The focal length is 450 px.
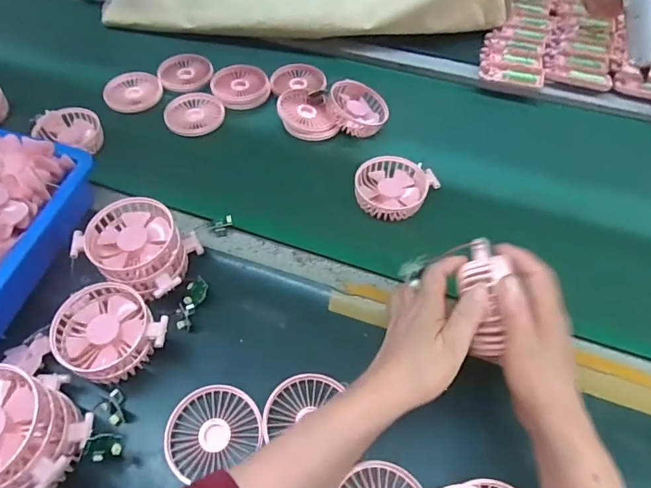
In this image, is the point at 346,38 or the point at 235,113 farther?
the point at 346,38

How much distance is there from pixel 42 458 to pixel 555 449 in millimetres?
382

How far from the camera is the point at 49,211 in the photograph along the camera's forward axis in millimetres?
472

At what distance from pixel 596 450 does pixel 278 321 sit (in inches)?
11.49

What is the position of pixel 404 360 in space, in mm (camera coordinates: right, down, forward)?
(58, 87, 342)

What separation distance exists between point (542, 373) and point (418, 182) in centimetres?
30.1

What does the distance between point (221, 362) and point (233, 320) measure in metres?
0.046

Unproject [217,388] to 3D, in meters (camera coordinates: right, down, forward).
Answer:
(-0.106, 0.141, 0.433)

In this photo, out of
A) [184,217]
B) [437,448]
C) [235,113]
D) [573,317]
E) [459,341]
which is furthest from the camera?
[235,113]

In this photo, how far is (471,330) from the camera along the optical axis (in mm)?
354

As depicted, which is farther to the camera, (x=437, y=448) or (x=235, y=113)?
(x=235, y=113)

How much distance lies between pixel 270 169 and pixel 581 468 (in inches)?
21.11

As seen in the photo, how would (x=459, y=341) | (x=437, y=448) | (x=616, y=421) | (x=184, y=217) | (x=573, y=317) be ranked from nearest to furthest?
(x=459, y=341)
(x=616, y=421)
(x=437, y=448)
(x=184, y=217)
(x=573, y=317)

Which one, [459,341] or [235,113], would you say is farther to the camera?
[235,113]

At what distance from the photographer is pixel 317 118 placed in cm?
66.7

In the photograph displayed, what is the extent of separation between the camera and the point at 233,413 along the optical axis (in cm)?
42.3

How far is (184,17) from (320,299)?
24.12 inches

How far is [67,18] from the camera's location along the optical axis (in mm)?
815

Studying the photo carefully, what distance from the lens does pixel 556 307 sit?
1.247 feet

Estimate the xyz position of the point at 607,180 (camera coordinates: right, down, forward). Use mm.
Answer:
(427, -97, 721)

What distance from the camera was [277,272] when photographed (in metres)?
0.510

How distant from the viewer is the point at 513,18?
0.825 m

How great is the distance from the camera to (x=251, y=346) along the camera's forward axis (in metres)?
0.474
